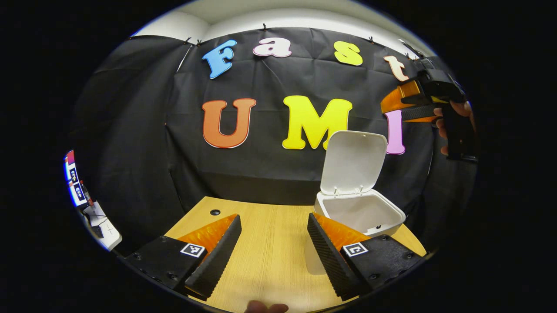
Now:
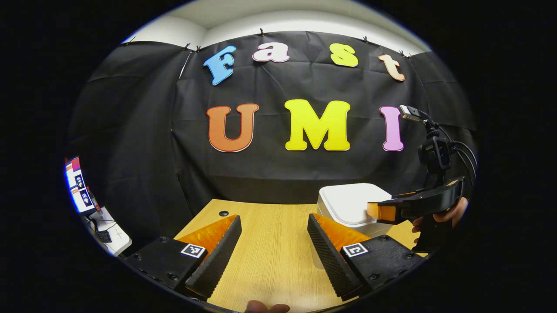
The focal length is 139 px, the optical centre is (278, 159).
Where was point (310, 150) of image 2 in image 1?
[308, 149]
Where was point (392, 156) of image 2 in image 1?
[393, 159]
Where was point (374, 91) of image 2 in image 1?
[378, 91]
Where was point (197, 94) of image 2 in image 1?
[194, 88]
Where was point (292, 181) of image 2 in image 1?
[287, 181]
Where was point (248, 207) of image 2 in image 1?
[241, 206]
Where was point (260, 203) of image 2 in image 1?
[254, 202]
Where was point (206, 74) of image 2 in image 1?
[205, 67]
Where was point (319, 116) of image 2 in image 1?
[319, 114]
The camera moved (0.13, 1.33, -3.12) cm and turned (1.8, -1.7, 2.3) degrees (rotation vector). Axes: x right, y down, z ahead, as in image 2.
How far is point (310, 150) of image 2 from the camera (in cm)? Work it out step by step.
Match in image 1: (308, 149)
Lens distortion: small
With the camera's turn undone = (308, 149) rotated by (-1.8, 1.7, -2.3) degrees = (312, 152)
Shift in x = 312 - 310 = 2 px, too small to triangulate
Depth ≈ 66.0 cm
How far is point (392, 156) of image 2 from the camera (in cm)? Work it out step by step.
Match in image 1: (393, 159)
Lens distortion: too large to triangulate
Depth ≈ 61.4 cm
